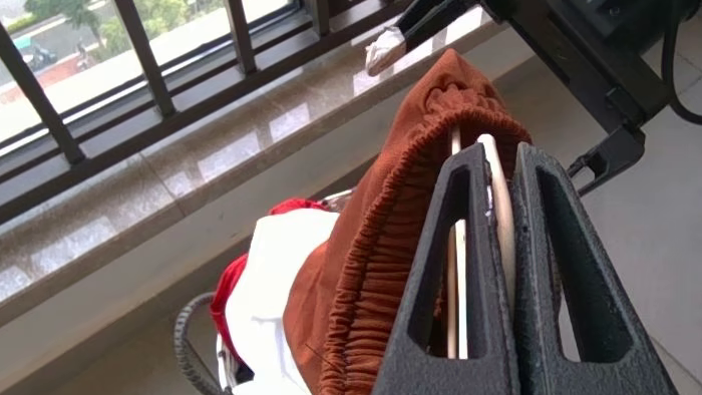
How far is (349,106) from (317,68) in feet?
0.28

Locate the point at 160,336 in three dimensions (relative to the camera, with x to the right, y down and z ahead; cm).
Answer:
(-30.5, 22.8, 111.0)

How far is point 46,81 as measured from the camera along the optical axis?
0.87 meters

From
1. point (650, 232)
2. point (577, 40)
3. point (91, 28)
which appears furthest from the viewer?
point (650, 232)

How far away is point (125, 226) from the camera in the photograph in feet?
3.01

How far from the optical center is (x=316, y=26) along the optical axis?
3.263ft

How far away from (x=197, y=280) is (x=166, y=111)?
0.30 metres

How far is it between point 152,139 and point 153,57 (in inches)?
4.82

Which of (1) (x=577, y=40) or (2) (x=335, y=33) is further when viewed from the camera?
(2) (x=335, y=33)

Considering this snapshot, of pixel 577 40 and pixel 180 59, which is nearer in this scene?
pixel 577 40

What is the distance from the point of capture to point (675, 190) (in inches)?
47.19

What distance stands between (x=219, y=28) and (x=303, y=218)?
0.38 metres

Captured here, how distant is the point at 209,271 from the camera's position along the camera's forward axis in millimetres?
1103

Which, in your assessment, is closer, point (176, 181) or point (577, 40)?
point (577, 40)

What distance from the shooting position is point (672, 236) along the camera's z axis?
3.758ft

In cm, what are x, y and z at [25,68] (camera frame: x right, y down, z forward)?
(-36.5, -14.6, 79.0)

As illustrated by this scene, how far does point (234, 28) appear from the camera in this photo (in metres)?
0.91

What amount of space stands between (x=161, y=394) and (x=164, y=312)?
129 mm

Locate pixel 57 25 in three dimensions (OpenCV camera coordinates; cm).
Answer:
(-34.6, -20.5, 82.6)

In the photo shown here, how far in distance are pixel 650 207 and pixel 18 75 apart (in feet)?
3.40

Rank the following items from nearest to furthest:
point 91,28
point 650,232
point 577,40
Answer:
point 577,40
point 91,28
point 650,232

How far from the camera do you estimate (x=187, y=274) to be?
42.18 inches

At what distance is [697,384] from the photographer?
39.12 inches
